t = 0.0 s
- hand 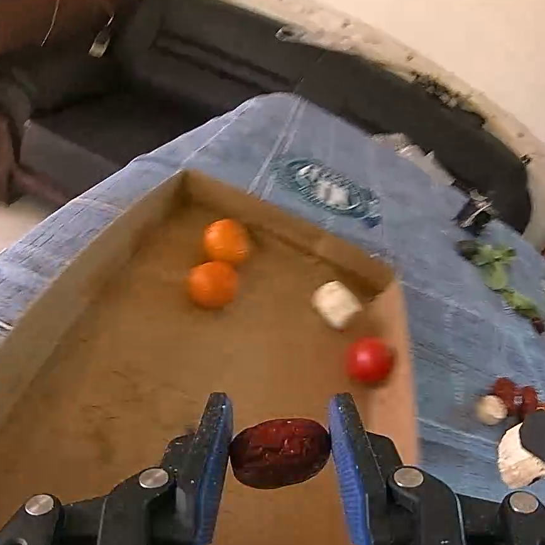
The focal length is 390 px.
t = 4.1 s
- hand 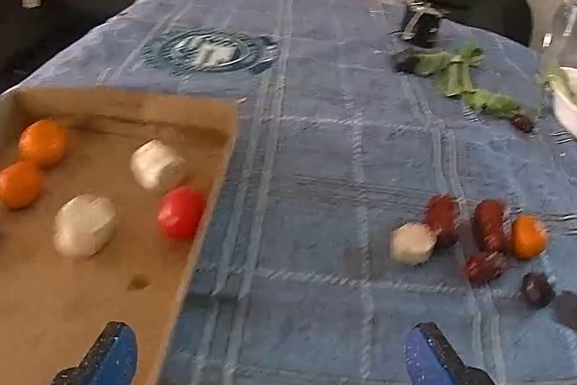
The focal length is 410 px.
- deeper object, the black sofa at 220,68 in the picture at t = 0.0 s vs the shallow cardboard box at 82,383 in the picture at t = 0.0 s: the black sofa
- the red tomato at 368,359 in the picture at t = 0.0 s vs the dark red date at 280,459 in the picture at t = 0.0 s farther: the red tomato
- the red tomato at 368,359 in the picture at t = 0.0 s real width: 1.3 in
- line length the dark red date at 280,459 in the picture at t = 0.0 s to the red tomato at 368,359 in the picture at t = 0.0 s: 6.4 in
